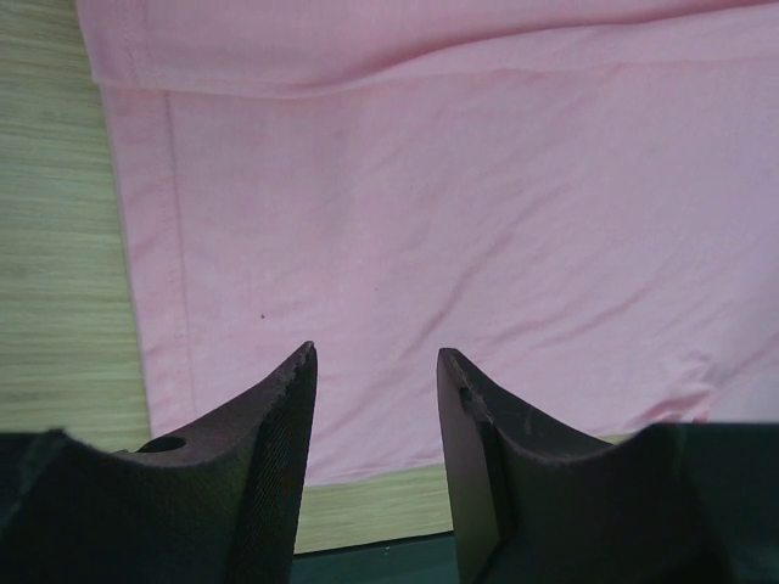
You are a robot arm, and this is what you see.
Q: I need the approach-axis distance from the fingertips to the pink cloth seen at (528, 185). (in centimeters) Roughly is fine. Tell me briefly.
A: 13 centimetres from the fingertips.
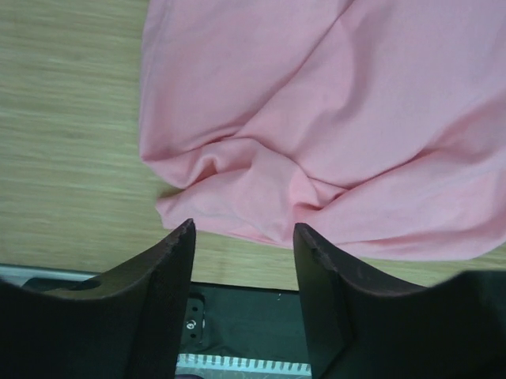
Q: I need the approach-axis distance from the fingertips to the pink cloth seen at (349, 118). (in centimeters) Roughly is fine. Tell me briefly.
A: 15 centimetres from the fingertips.
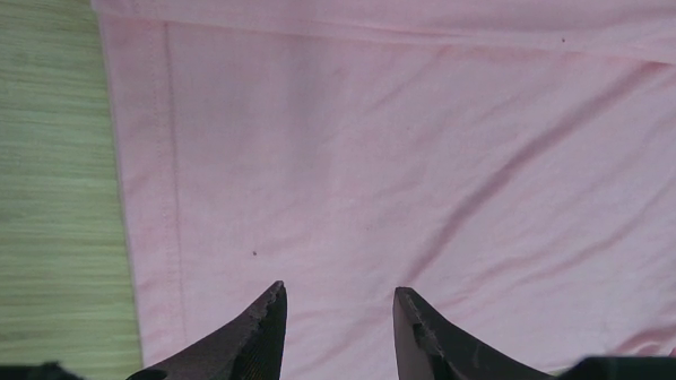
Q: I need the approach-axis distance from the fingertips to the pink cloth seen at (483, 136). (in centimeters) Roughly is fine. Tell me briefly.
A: 11 centimetres from the fingertips.
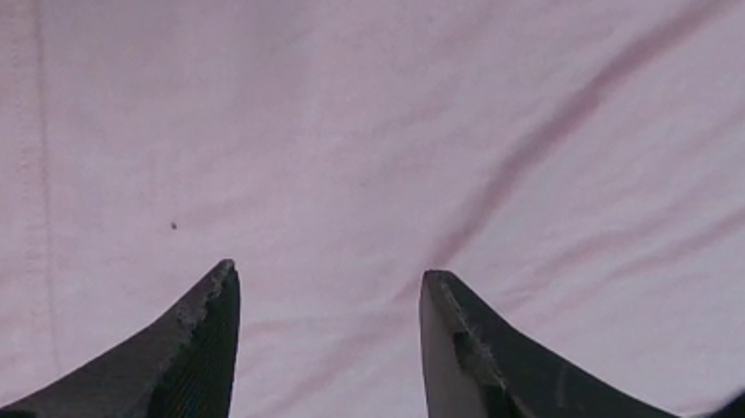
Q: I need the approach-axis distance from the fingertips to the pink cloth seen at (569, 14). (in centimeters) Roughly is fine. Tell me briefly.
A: 11 centimetres from the fingertips.
